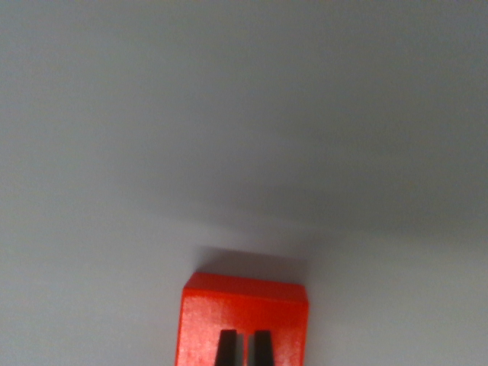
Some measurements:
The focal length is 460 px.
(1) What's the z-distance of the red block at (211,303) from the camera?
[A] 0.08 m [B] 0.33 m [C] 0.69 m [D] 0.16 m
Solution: D
